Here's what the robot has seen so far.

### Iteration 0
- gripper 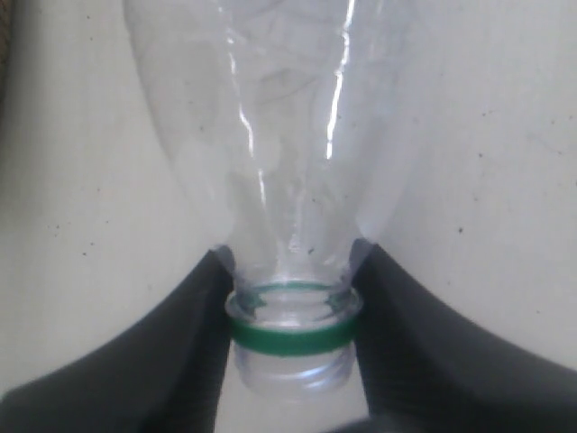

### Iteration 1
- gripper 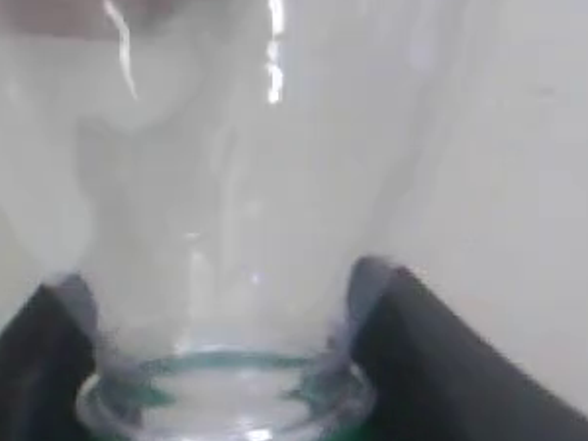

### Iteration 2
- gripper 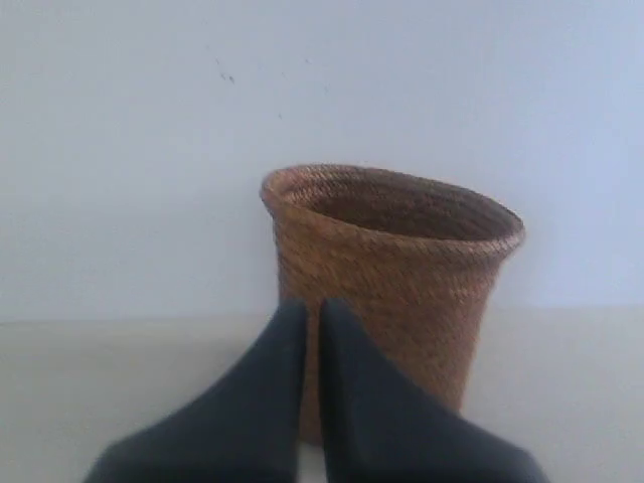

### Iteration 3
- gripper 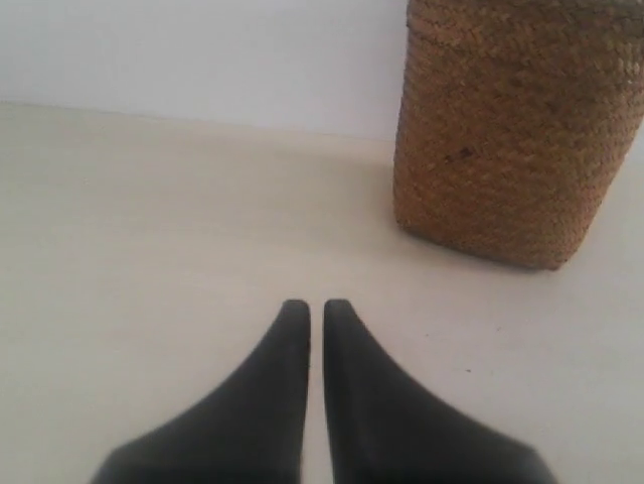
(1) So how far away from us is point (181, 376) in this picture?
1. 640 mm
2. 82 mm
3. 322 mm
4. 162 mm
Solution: 3.
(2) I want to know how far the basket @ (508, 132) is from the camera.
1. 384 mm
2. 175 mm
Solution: 1.
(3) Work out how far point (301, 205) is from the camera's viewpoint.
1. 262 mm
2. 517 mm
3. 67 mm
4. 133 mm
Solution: 2.
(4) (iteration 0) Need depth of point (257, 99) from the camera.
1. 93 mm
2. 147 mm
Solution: 2.
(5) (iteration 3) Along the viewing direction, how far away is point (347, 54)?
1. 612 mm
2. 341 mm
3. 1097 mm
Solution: 1.
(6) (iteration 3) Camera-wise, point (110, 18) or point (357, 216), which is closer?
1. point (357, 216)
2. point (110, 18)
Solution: 1.
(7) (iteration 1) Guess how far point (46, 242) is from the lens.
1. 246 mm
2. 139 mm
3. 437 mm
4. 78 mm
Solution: 3.
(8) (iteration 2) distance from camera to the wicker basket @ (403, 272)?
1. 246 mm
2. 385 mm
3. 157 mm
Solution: 2.
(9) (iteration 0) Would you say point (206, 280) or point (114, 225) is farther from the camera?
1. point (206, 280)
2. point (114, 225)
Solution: 2.
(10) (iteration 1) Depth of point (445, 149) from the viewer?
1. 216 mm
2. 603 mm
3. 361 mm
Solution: 3.
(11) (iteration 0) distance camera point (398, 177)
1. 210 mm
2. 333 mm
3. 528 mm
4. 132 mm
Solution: 4.
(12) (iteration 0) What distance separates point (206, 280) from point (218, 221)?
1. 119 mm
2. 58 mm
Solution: 2.
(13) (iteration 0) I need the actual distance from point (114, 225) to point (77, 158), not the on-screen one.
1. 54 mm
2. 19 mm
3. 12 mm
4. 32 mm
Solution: 4.
